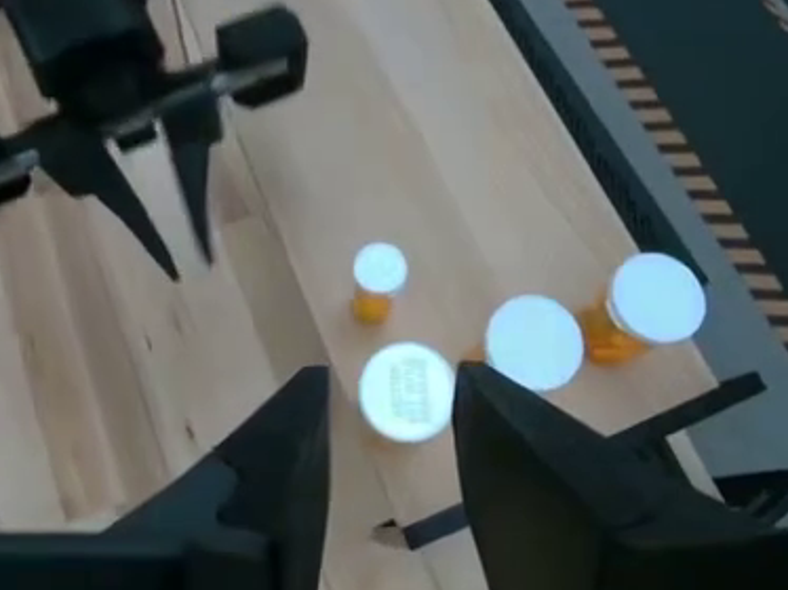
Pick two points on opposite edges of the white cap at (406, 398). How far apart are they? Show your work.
Physical size ≈ 4.5 cm
Edge pixels: (406, 342), (406, 441)
Size in the image = 441 − 342 = 99 px
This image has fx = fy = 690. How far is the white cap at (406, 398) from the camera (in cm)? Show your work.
Distance from the camera = focal length × physical size ÷ size in the image = 690 × 4.5 ÷ 99 = 31.4 cm
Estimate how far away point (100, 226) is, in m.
0.565
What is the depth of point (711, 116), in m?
1.600
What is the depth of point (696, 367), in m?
0.383
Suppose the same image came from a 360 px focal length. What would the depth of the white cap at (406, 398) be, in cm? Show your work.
Distance from the camera = focal length × physical size ÷ size in the image = 360 × 4.5 ÷ 99 = 16.4 cm
